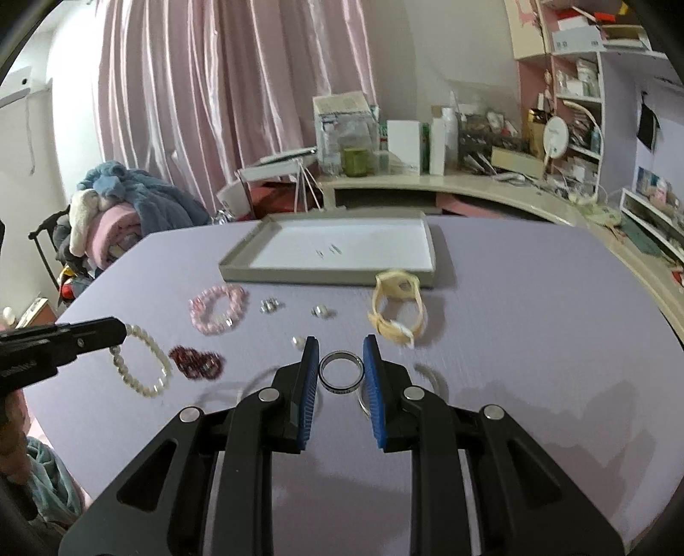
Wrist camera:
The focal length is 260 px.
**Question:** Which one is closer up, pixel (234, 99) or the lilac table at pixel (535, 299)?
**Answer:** the lilac table at pixel (535, 299)

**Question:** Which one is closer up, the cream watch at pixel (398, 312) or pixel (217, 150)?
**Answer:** the cream watch at pixel (398, 312)

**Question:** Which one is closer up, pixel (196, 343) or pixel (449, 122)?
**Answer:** pixel (196, 343)

